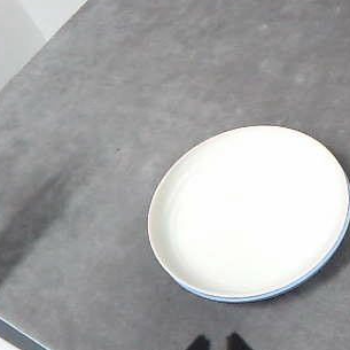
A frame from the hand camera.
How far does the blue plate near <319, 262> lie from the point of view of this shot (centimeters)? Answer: 44.9
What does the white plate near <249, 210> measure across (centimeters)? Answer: 19.9
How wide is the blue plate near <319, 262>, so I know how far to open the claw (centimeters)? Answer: 19.8
